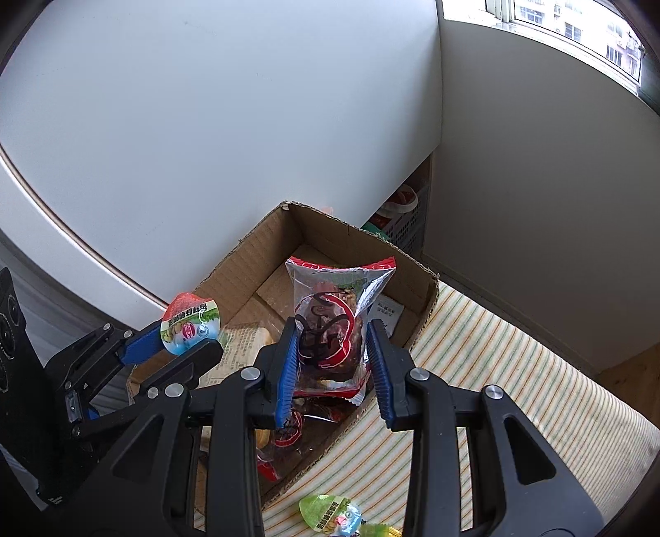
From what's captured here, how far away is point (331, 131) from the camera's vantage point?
0.280 metres

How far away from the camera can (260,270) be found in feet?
0.822

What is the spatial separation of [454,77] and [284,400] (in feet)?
1.892

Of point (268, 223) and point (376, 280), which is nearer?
point (376, 280)

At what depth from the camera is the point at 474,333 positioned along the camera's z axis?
18.9cm

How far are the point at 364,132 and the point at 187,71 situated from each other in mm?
251

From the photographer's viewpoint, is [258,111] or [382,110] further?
[382,110]

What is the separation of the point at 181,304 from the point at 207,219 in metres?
0.112

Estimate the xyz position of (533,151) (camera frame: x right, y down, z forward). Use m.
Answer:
(0.409, -0.223, 0.354)

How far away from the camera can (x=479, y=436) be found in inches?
2.16

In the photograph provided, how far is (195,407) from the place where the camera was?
6.1cm

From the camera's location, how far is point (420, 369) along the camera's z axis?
0.078 m

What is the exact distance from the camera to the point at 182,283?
230 millimetres

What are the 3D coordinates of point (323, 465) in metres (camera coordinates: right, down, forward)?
(-0.007, 0.167, 0.159)

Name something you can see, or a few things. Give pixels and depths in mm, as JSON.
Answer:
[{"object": "dark snack", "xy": [330, 326], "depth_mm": 98}, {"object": "striped cloth", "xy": [516, 372], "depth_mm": 160}, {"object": "box", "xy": [417, 285], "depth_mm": 188}, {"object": "basket", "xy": [406, 219], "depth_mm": 665}]

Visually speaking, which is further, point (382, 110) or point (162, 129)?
point (382, 110)

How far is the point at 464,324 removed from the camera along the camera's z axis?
0.196 m

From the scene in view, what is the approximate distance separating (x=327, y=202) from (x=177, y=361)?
285mm
